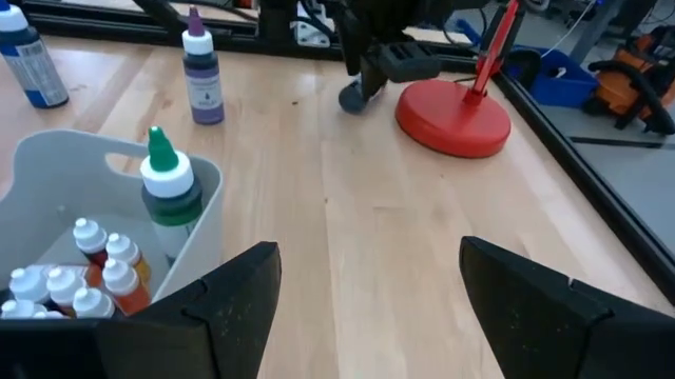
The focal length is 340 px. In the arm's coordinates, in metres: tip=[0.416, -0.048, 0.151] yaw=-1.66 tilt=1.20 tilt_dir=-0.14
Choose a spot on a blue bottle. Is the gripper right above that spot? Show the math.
Blue bottle: pixel (32, 65)
Going straight down, the gripper lands: below the picture
Offset right in the picture ≈ -0.305 m
Offset up in the picture ≈ 0.260 m
Picture right, in the arm's axes = (cos(yaw), sin(yaw)) = (cos(-1.66), sin(-1.66)) = (-0.089, -0.996)
Picture up, in the arm's axes = (-sin(yaw), cos(yaw)) = (0.996, -0.089)
Move = offset right × picture right + offset up × picture up = -0.305 × (-0.089, -0.996) + 0.260 × (0.996, -0.089) = (0.286, 0.281) m
Goal = tip + move = (0.416, -0.048) + (0.286, 0.281) = (0.702, 0.233) m
Distance to move = √(0.286² + 0.281²) = 0.401 m
Lined up (within 0.02 m)? 0.401 ≥ 0.02, so no
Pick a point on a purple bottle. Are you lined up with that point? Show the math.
Purple bottle: pixel (203, 86)
Going straight down, the gripper lands: below the picture
Offset right in the picture ≈ -0.141 m
Offset up in the picture ≈ 0.262 m
Picture right, in the arm's axes = (cos(yaw), sin(yaw)) = (cos(-1.66), sin(-1.66)) = (-0.089, -0.996)
Picture up, in the arm's axes = (-sin(yaw), cos(yaw)) = (0.996, -0.089)
Move = offset right × picture right + offset up × picture up = -0.141 × (-0.089, -0.996) + 0.262 × (0.996, -0.089) = (0.274, 0.117) m
Goal = tip + move = (0.416, -0.048) + (0.274, 0.117) = (0.690, 0.069) m
Distance to move = √(0.274² + 0.117²) = 0.298 m
Lined up (within 0.02 m)? 0.298 ≥ 0.02, so no
